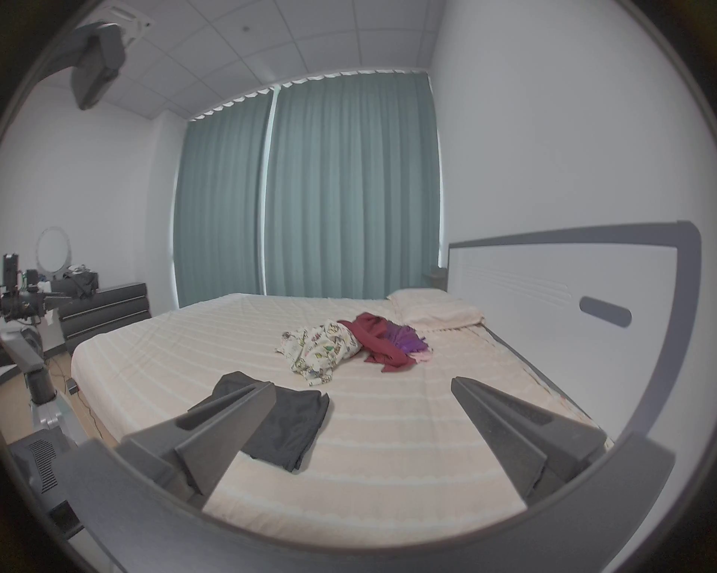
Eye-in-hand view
1. Please identify which of pixel (231, 280) and pixel (410, 172) is nearest the camera.
pixel (410, 172)
2. Please report the distance between the lens and pixel (440, 250). In m, please. No need to be exact. Just the number.
1.7
3. 0.3 metres — is pixel (511, 214) closer than that to the camera?
no
4. camera to pixel (406, 224) distance pls
In m, please. No need to be exact. Just the number.
1.7
5. For the log: distance between pixel (406, 224) and pixel (511, 214)? In m, please. No need to be exact. Just the number.
1.2
